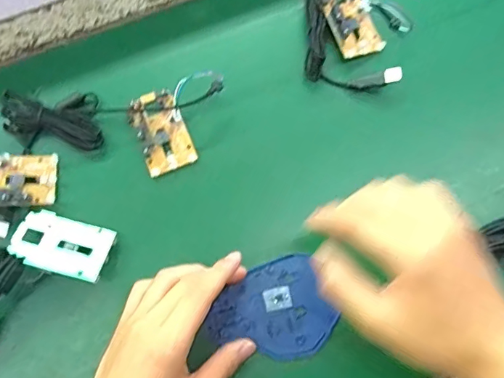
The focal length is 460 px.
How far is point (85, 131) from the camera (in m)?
0.394
